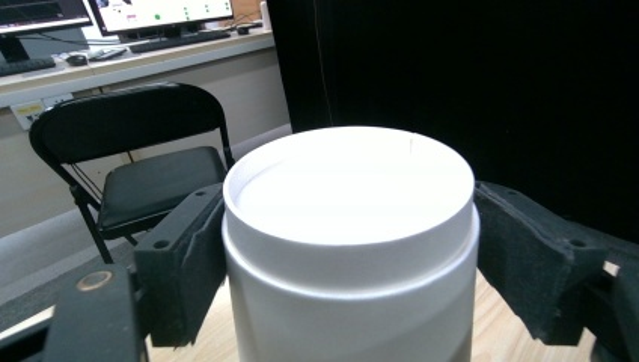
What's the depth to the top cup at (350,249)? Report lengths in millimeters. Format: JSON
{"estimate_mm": 60}
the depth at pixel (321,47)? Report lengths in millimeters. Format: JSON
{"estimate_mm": 1345}
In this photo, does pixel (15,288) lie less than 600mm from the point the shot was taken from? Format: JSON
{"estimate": false}
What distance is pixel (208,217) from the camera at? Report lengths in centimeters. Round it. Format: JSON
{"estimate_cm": 8}
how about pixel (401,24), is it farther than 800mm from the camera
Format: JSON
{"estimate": true}
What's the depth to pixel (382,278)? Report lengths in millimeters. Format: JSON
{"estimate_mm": 62}
